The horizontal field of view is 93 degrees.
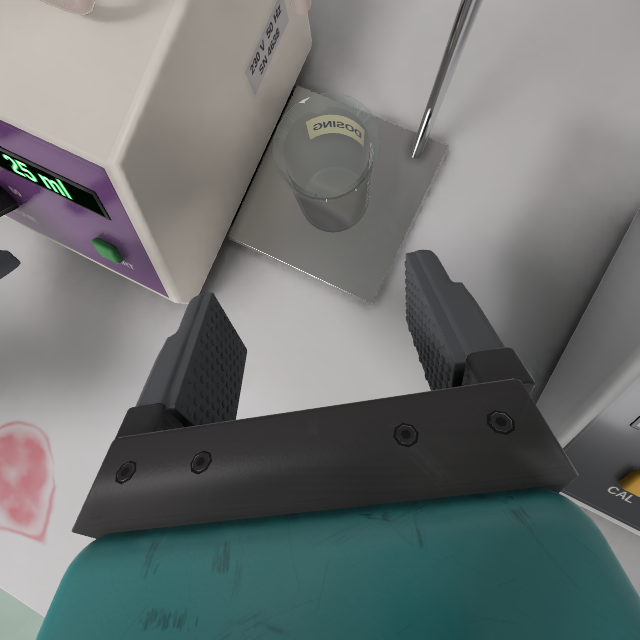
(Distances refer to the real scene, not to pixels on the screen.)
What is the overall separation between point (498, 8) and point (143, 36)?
0.252 m

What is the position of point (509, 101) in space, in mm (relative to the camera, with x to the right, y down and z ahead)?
(138, -160, 222)

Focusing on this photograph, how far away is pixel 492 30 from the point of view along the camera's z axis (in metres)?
0.223

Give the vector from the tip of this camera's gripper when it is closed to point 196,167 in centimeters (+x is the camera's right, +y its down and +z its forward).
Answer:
(-6.8, -8.1, 4.1)

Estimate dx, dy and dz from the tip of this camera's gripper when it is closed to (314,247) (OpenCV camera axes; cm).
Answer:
(-0.3, -5.0, 10.1)

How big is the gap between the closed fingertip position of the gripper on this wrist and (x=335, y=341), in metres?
0.108

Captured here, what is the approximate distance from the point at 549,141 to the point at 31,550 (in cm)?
53.7

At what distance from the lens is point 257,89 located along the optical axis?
190mm

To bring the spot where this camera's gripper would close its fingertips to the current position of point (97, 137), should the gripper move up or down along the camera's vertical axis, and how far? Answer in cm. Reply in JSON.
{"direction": "up", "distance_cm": 7.1}

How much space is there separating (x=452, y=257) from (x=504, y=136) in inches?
3.74

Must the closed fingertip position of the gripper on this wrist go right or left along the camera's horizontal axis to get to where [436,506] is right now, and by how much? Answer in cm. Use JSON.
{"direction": "right", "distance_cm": 2.1}

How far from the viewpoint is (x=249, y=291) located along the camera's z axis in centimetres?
24.4

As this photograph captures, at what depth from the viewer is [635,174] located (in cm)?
21.2

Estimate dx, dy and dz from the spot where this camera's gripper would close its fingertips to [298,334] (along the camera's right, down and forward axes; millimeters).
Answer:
(-15, 17, 108)

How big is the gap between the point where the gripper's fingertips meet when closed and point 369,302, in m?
0.104

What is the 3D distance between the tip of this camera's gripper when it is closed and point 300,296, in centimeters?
11.0

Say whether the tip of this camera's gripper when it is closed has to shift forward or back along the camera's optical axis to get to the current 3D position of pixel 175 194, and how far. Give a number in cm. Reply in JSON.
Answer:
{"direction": "forward", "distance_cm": 3.5}

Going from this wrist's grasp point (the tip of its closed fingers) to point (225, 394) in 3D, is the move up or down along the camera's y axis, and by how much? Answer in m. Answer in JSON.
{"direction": "down", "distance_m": 0.034}

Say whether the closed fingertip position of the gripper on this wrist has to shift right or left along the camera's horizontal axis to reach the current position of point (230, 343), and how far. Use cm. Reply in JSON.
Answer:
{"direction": "left", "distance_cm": 3.6}

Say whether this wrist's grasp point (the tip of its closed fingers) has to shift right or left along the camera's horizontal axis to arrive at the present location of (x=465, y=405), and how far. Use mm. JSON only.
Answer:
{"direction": "right", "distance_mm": 31}
